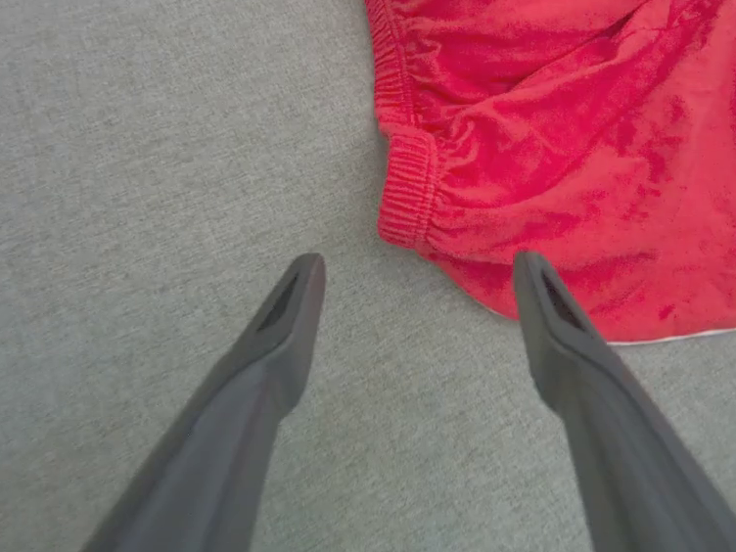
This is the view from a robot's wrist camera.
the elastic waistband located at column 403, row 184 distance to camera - 6.1 in.
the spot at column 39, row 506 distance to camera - 6.2 in.
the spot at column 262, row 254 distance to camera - 7.1 in.
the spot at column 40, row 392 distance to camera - 6.4 in.
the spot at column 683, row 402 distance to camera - 7.6 in.
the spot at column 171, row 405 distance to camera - 6.6 in.
